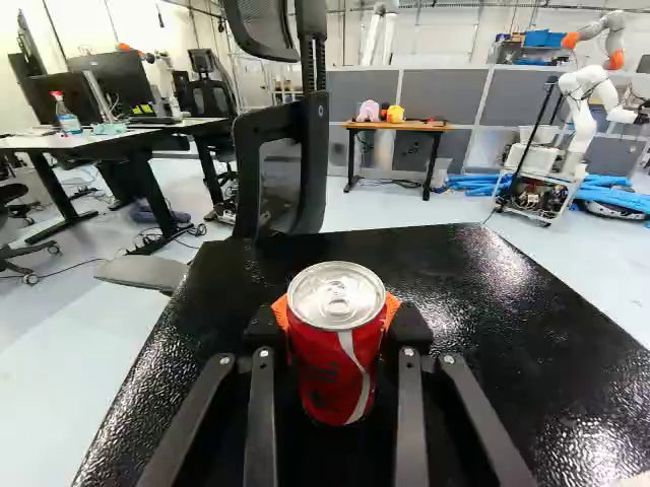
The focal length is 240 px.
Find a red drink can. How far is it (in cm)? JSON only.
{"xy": [335, 369], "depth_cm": 13.6}
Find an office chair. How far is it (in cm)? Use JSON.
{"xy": [295, 153], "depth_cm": 53.9}
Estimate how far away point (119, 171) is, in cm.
245.1
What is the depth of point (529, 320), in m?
0.25
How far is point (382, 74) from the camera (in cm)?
247.4
